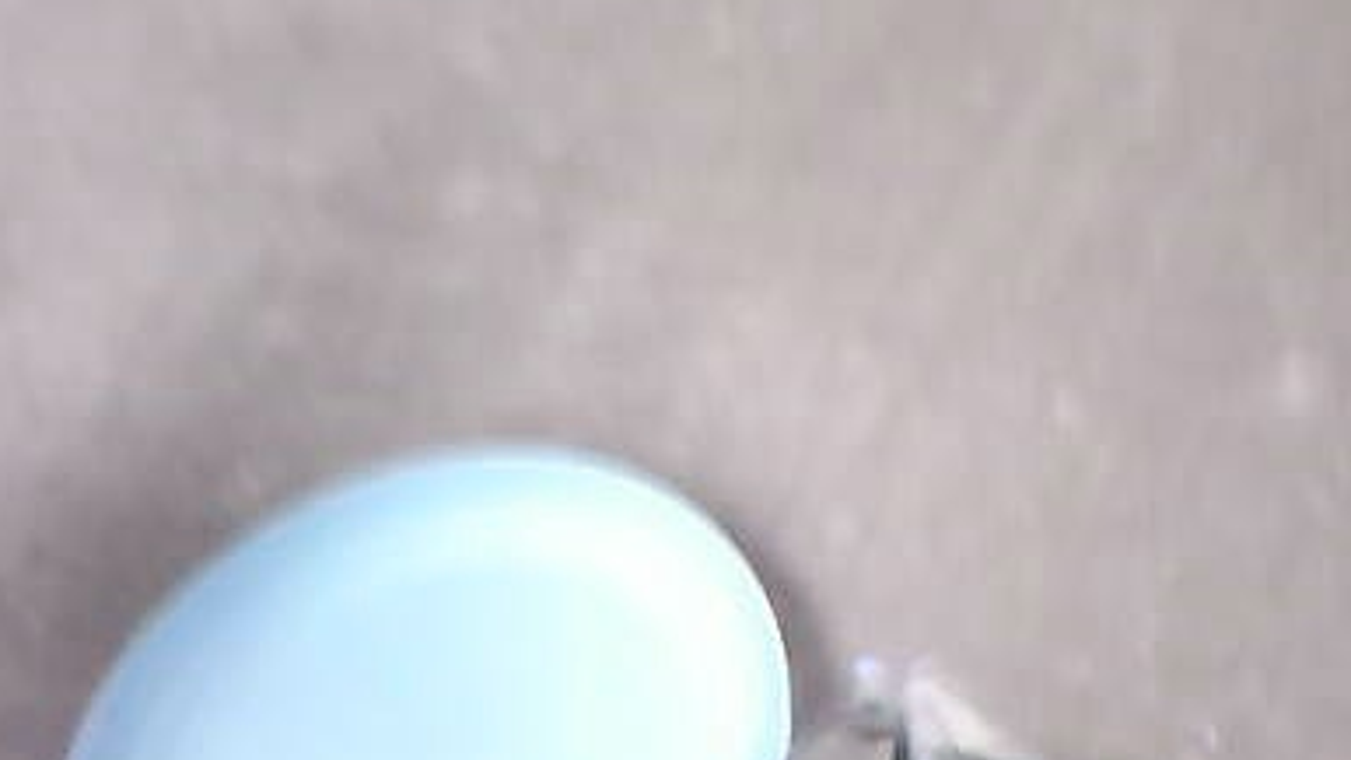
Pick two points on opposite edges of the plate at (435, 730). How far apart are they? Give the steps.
Physical size ≈ 19.9 cm
Edge pixels: (72, 753), (785, 720)
Apparent size = √((785 - 72)² + (753 - 720)²) = 714 px
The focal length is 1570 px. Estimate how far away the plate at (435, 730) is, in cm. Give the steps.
Distance from the camera = focal length · physical size / apparent size = 1570 · 19.9 / 714 = 43.8 cm
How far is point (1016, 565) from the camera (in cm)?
47.9
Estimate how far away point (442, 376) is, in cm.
54.7
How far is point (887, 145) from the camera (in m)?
0.604
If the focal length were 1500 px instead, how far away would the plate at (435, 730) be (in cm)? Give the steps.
Distance from the camera = focal length · physical size / apparent size = 1500 · 19.9 / 714 = 41.8 cm
